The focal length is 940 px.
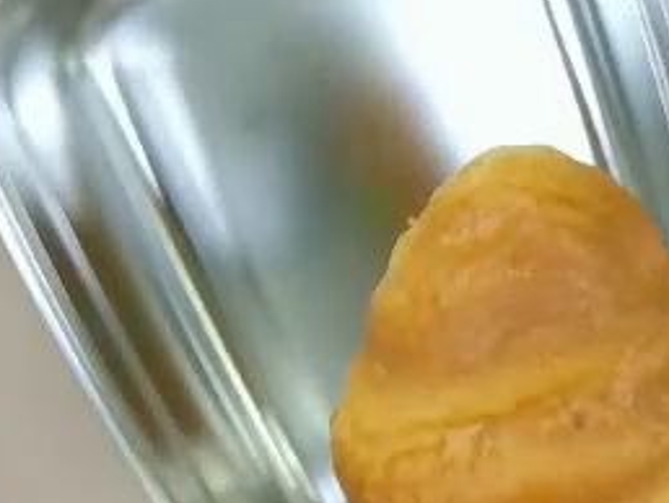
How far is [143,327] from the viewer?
21.6 cm

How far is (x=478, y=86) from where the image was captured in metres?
0.208

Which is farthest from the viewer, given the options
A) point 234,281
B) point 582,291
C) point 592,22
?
point 234,281

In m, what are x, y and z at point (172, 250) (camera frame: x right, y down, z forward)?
(-0.038, 0.000, 0.220)

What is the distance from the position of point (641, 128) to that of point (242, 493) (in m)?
0.131

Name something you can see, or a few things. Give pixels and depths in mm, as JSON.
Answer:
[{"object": "bread", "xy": [532, 478], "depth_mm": 94}, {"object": "container", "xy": [141, 37], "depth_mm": 205}]

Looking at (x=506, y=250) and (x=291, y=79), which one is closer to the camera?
(x=506, y=250)

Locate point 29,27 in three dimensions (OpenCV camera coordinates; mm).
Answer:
(-60, -43, 173)

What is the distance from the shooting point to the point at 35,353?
23.4cm

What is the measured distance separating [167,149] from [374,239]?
0.053m

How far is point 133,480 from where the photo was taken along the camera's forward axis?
9.63 inches

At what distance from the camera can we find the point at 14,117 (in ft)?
0.577

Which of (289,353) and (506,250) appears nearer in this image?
(506,250)

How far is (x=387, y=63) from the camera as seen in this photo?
0.206m

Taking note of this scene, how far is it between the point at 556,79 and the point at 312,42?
55 millimetres

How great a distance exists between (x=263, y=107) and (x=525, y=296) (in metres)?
0.123

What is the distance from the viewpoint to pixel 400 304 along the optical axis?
0.105 m

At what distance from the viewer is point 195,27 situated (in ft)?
0.670
